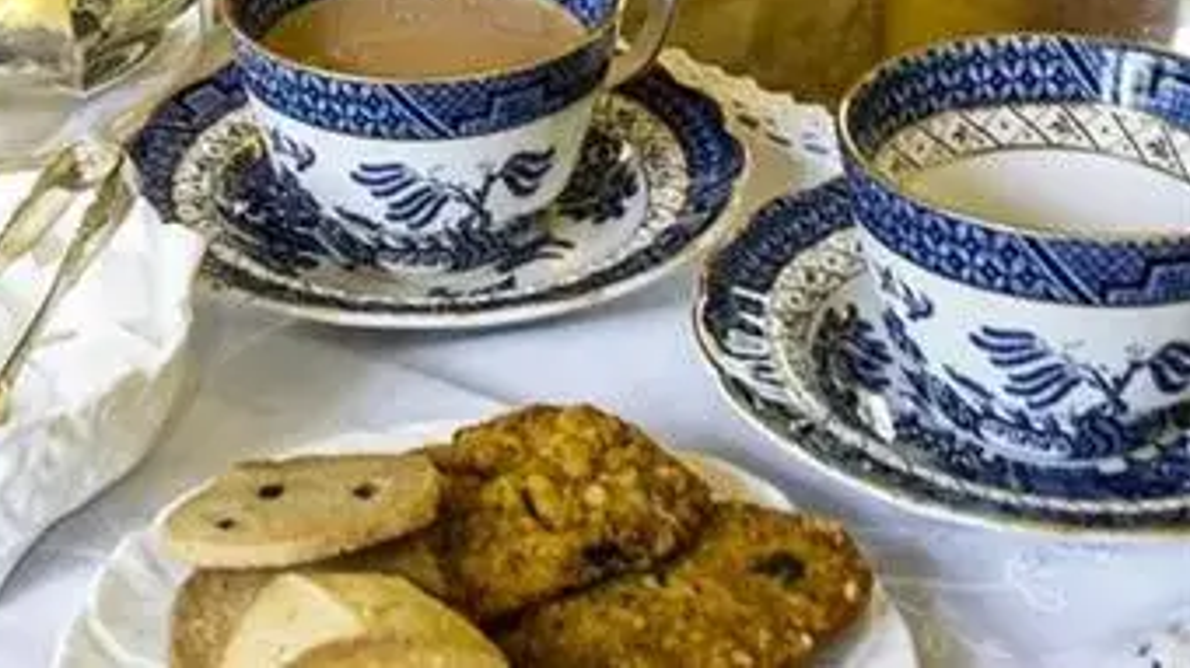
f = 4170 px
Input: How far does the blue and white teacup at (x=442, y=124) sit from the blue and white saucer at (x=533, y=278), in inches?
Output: 2.1 inches
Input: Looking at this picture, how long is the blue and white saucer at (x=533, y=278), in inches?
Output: 5.6 inches
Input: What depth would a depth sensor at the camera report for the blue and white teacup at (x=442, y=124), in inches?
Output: 38.8 inches
